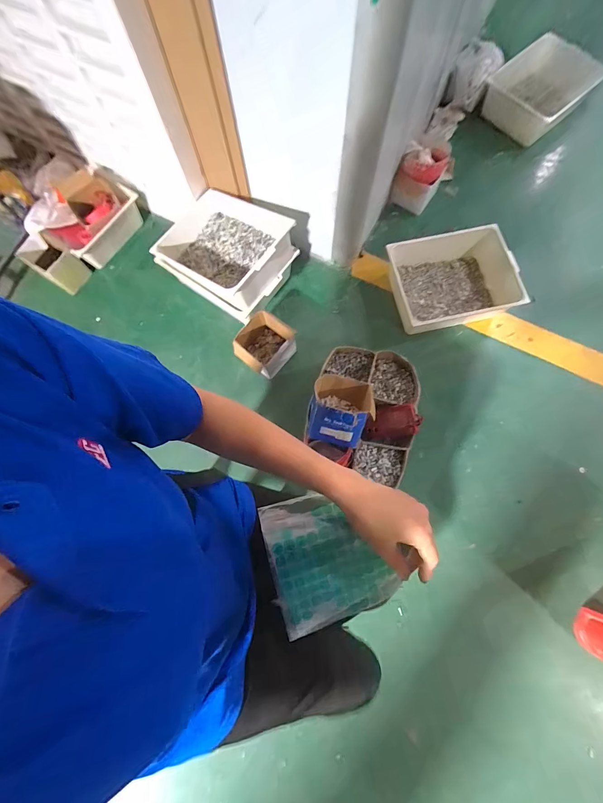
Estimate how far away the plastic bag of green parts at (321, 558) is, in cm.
37.2
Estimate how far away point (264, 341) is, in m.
0.960
